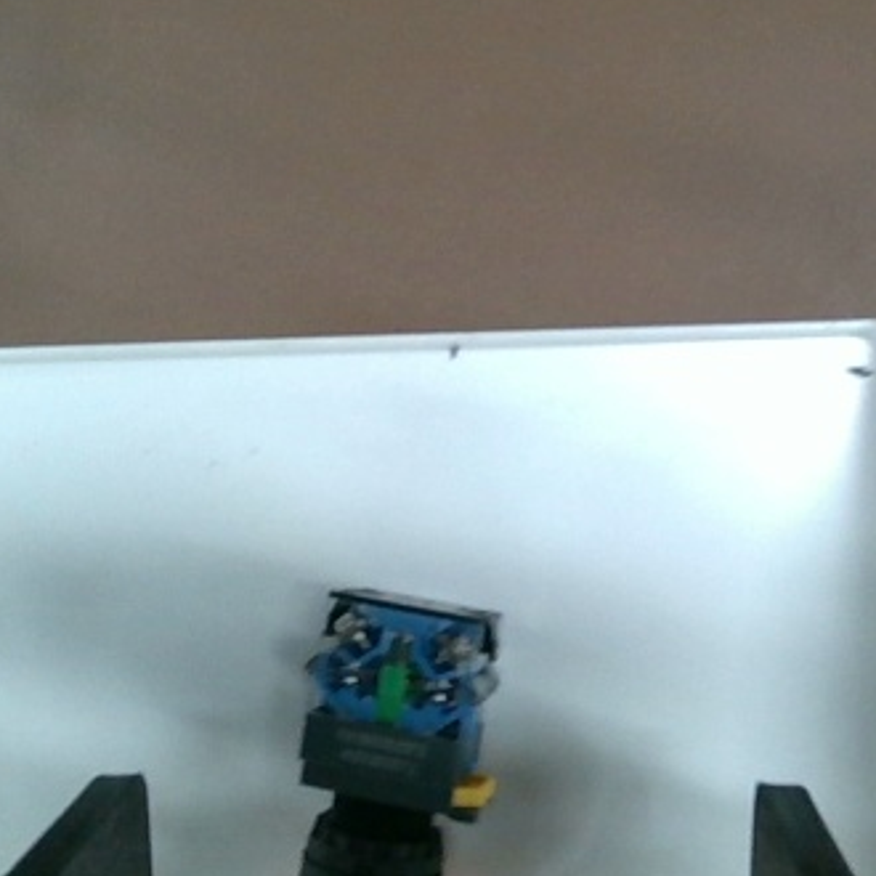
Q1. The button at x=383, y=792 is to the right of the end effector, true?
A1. no

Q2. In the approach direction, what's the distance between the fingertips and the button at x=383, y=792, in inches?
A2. Something like 1.6 inches.

